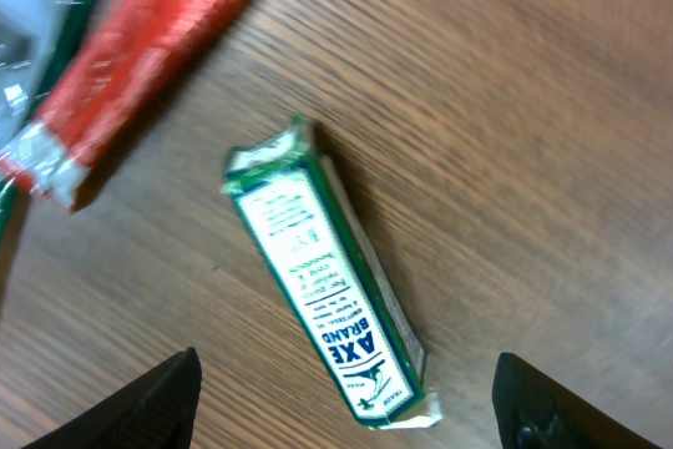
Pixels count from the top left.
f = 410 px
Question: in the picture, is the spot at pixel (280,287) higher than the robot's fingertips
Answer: Yes.

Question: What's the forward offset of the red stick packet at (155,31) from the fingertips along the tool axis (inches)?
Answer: 2.8 inches from the fingertips.

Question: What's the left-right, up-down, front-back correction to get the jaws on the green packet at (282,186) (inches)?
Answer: 0.7 inches left, 1.3 inches up and 1.4 inches forward, gripper frame.

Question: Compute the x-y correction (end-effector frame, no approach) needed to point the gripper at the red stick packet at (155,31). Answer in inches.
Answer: 2.5 inches left and 2.9 inches up in the gripper's frame.

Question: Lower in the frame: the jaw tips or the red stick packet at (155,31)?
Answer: The jaw tips are lower in the frame.

